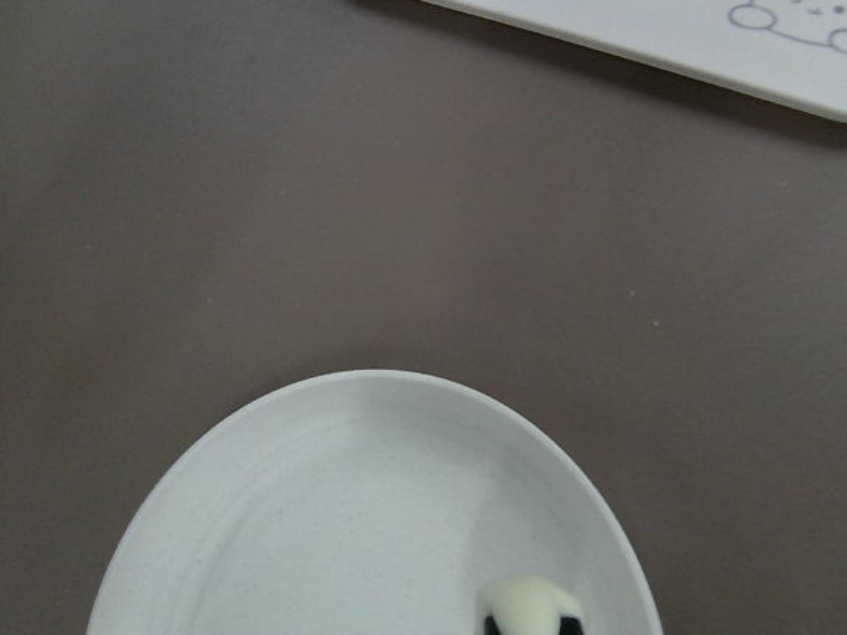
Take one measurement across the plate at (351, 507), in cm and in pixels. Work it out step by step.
Actual size ≈ 16.1 cm
Opposite edges: (143, 504), (604, 504)
Size in pixels = 604 − 143 = 461 px
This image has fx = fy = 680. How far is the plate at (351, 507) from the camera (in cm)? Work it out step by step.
Distance = focal length × actual size / size in pixels = 680 × 16.1 / 461 = 23.7 cm
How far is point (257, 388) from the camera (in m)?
0.288
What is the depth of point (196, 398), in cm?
29.3
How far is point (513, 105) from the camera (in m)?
0.307
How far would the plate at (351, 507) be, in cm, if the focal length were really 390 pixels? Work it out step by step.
Distance = focal length × actual size / size in pixels = 390 × 16.1 / 461 = 13.6 cm
